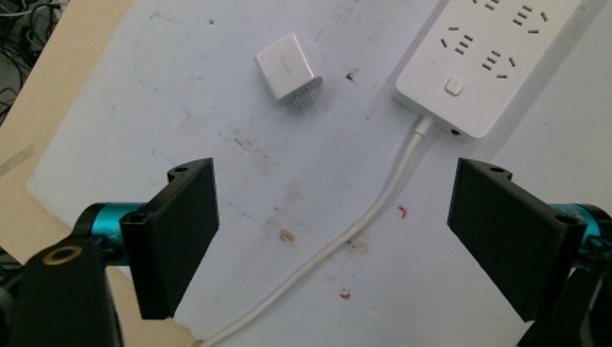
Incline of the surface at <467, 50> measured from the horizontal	1°
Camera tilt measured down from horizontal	81°
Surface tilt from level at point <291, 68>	1°
